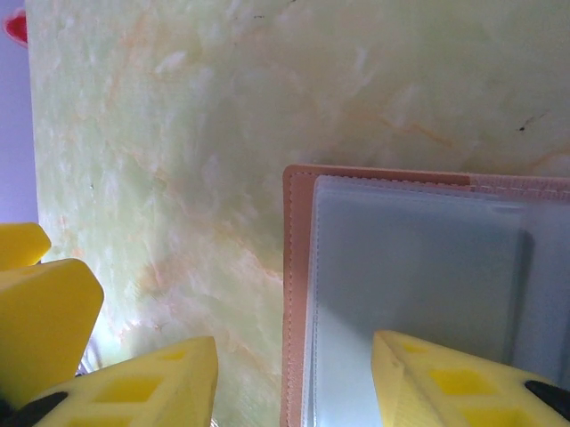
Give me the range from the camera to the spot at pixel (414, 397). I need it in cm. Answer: 6.4cm
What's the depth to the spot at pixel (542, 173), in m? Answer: 0.074m
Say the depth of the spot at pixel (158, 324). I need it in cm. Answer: 21.4cm
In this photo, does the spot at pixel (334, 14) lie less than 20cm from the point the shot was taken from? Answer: yes
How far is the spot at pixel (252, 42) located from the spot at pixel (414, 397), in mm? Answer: 126mm
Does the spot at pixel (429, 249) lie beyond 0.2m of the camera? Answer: no
